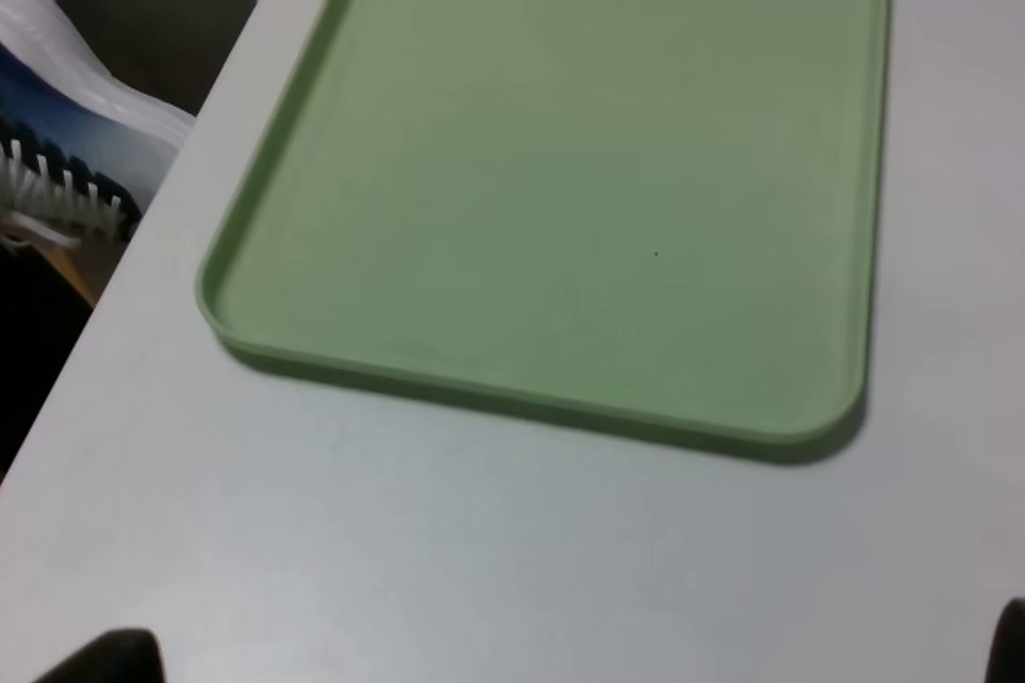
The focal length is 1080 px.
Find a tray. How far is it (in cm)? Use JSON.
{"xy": [570, 211], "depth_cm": 45.1}
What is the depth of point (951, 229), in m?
0.45
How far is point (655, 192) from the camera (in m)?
0.46
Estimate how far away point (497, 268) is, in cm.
43.5
